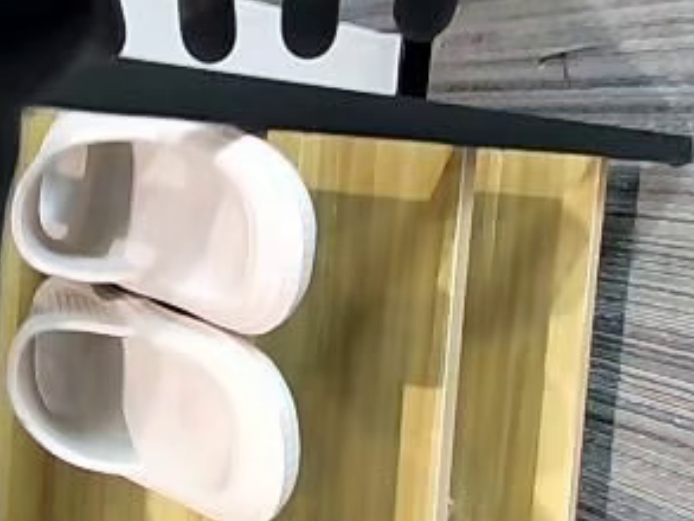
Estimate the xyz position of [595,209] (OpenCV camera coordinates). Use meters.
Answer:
(0.187, -0.042, 0.633)

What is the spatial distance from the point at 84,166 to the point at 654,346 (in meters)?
0.520

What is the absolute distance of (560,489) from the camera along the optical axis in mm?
664

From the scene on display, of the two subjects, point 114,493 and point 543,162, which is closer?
point 114,493

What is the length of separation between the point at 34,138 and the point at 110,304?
141 millimetres

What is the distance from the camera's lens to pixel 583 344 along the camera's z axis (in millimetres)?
649

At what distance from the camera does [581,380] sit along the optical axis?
0.653 meters

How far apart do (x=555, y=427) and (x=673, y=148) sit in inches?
9.38

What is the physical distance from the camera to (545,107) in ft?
2.463

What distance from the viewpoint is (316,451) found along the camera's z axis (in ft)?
1.853

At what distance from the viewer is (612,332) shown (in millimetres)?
727

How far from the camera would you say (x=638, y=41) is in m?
0.693

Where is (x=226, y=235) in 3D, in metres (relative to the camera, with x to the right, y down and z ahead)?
(-0.053, -0.011, 0.331)

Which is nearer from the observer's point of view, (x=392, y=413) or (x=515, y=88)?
(x=392, y=413)

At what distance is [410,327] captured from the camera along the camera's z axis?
51.8 centimetres

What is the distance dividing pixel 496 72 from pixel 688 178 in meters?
0.199

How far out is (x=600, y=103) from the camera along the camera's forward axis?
2.359 feet

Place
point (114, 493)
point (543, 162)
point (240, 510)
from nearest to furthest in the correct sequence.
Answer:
point (240, 510) → point (114, 493) → point (543, 162)

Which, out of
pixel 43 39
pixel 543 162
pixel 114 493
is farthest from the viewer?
pixel 543 162

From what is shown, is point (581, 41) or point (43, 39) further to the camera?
point (581, 41)

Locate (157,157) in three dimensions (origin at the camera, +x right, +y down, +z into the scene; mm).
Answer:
(-94, -52, 364)

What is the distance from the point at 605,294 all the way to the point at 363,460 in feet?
0.983

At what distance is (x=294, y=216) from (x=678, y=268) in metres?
0.472
